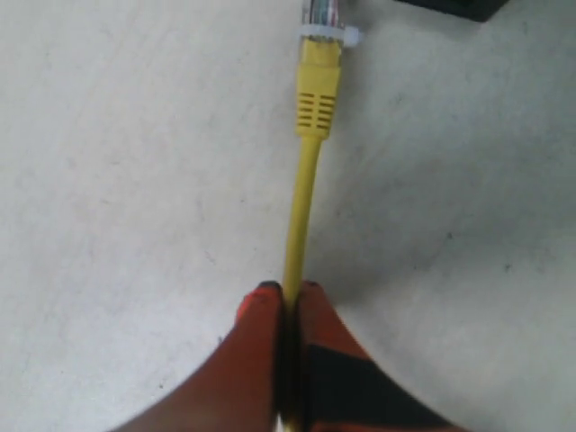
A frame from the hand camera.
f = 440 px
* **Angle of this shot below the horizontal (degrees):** 81°
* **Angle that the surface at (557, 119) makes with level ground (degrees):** 0°
